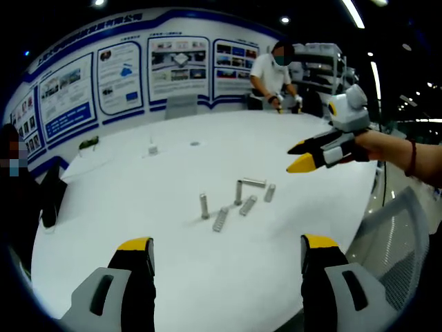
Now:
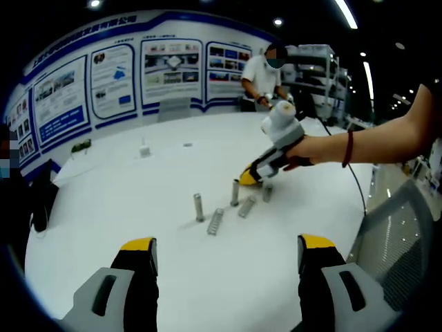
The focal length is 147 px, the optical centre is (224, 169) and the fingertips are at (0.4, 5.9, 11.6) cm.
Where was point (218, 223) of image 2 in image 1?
[223, 221]
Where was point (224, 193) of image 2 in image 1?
[229, 192]
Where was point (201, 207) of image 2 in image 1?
[206, 206]
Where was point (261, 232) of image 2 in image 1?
[262, 231]
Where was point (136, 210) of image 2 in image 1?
[143, 208]
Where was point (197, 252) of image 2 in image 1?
[201, 248]
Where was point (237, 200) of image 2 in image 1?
[240, 199]
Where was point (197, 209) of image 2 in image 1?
[203, 207]
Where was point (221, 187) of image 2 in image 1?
[226, 187]
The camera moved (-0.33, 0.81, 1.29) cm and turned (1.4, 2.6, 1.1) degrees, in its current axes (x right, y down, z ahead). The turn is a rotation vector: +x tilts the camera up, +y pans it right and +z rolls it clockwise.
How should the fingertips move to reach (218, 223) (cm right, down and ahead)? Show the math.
Same point in image 1: (223, 221)
Lens distortion: small
Corrected for the turn = (223, 221) rotated by (-1.4, -2.6, -1.1) degrees = (217, 225)
Disparity in y = 225 − 223 = 2 px, too small to triangulate
Depth by eye ≈ 24.4 cm
Right of the camera ≈ -1.1 cm
Down from the camera ≈ 9.5 cm
From the fingertips = (right, down, depth) − fingertips = (-1.1, 9.5, 24.4) − (0.4, 5.9, 11.6) = (-1.5, 3.6, 12.8) cm
Between the fingers? no
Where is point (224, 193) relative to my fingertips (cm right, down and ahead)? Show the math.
Same point in image 1: (229, 192)
Lens distortion: small
Corrected for the turn = (229, 192) rotated by (-1.4, -2.6, -1.1) degrees = (223, 196)
Disparity in y = 196 − 193 = 3 px, too small to triangulate
Depth by eye ≈ 32.0 cm
Right of the camera = (x − centre x) × depth / focal length = (224 − 224) × 32.0 / 147 = 0.0 cm
Down from the camera = (y − centre y) × depth / focal length = (193 − 169) × 32.0 / 147 = 5.2 cm
From the fingertips = (right, down, depth) − fingertips = (0.0, 5.2, 32.0) − (0.4, 5.9, 11.6) = (-0.4, -0.7, 20.4) cm
Between the fingers? no
